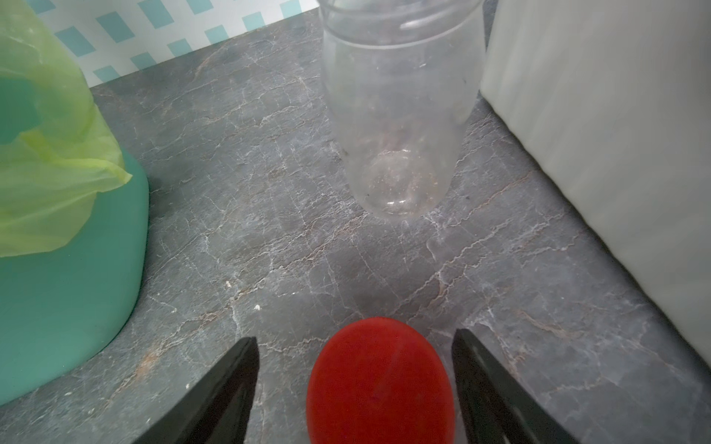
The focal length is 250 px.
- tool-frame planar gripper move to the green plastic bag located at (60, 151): 16 cm to the left, then 6 cm up
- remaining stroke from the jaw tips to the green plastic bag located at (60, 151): 7 cm
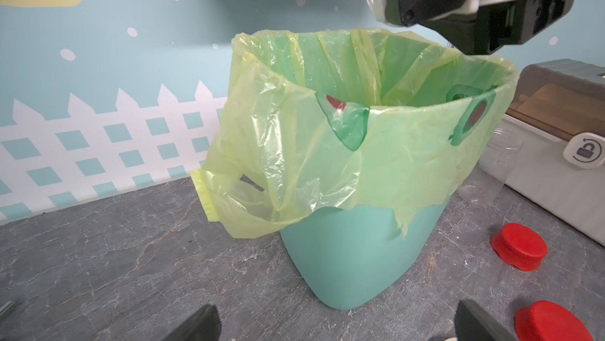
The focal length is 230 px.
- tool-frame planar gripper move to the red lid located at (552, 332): 25 cm to the right, then 17 cm down
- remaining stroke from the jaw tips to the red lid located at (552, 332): 11 cm
